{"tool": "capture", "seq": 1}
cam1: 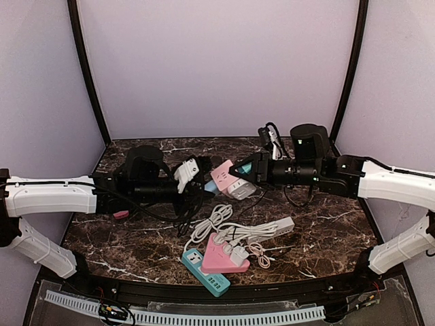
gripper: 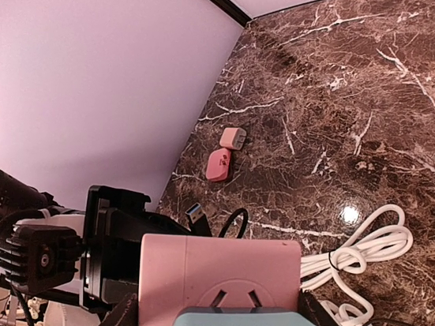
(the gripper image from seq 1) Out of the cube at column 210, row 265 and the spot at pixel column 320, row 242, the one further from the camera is the spot at pixel column 320, row 242.
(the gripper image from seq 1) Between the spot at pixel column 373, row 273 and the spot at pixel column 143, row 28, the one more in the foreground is the spot at pixel column 373, row 273.
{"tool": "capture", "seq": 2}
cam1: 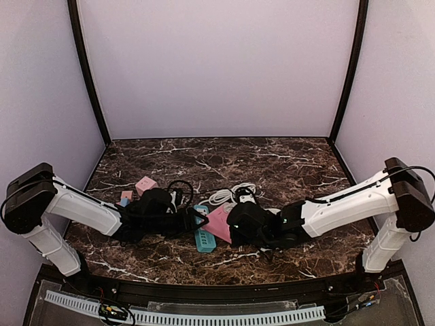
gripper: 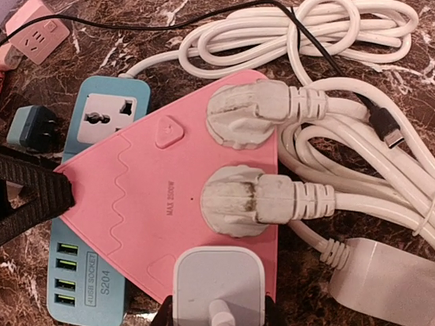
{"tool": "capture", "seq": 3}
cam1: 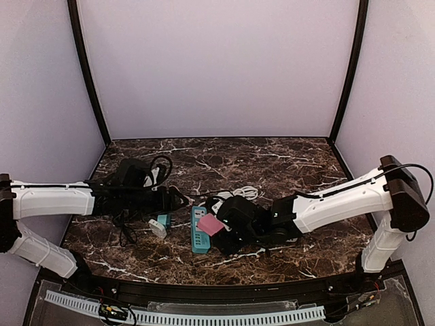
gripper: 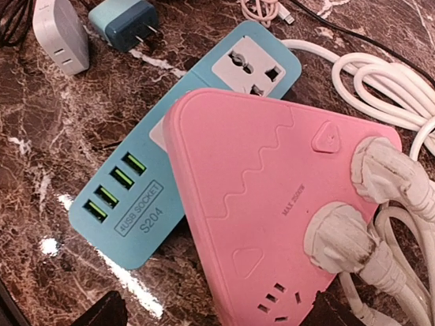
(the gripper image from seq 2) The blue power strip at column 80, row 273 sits 13.4 cm from the camera.
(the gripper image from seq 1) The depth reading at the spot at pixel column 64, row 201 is 61.7 cm.
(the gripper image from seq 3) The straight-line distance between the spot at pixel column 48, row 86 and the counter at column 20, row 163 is 6.6 cm.
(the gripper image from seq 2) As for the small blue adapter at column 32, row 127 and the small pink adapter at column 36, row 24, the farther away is the small pink adapter.
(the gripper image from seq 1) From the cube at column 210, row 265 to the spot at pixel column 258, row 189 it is 37.7 cm.
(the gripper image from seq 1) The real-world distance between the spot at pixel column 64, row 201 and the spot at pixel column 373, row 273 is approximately 67.9 cm.
